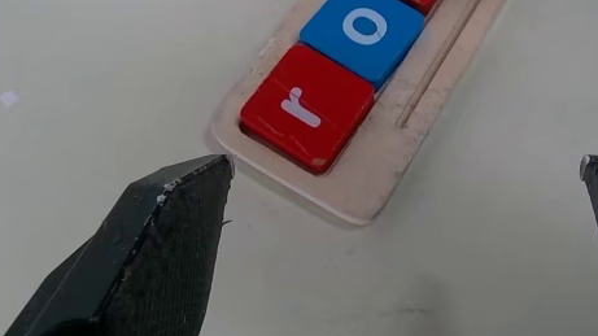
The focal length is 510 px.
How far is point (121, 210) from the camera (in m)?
0.070
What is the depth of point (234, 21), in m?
0.174
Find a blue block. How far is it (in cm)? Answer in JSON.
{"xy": [363, 29], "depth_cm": 16.2}
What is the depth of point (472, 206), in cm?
14.9
